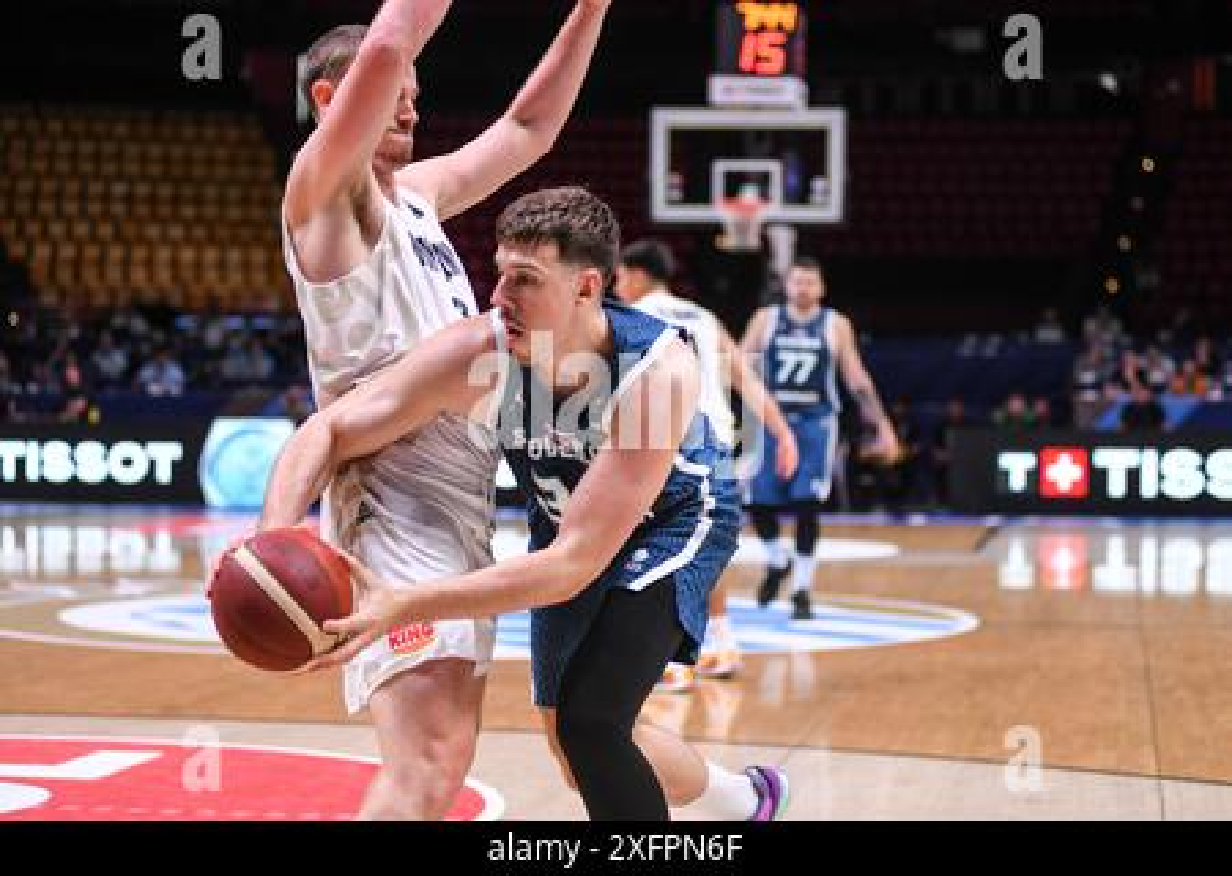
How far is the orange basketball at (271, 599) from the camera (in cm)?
327.3
